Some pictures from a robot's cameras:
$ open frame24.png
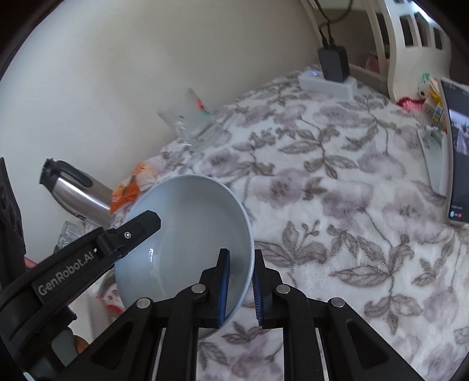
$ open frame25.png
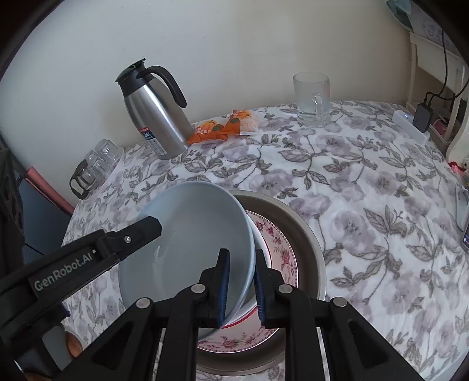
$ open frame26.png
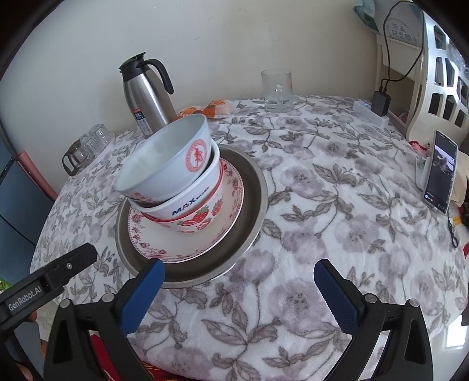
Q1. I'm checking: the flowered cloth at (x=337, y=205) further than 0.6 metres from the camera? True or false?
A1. false

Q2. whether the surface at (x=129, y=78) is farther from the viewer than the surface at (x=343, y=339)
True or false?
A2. true

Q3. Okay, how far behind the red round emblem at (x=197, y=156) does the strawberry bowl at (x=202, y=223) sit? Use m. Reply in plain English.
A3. Roughly 0.064 metres farther from the camera.

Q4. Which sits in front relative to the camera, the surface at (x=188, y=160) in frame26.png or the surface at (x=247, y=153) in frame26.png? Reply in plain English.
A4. Should be the surface at (x=188, y=160) in frame26.png.

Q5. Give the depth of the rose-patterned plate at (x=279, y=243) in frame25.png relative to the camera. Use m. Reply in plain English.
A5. I'd say 0.200 metres.

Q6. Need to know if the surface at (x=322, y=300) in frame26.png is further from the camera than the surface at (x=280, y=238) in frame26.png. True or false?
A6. false

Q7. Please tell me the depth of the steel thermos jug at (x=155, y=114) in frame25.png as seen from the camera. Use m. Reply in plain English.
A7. I'd say 0.349 metres.

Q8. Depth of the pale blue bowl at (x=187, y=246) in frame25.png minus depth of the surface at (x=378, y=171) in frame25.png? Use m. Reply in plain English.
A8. That's about -0.101 metres.

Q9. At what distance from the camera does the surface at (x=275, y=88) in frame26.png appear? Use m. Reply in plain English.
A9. Roughly 0.369 metres from the viewpoint.

